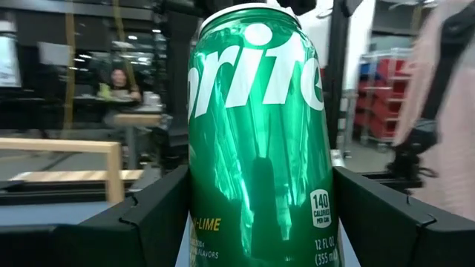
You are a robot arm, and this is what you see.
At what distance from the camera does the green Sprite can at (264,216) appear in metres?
0.085

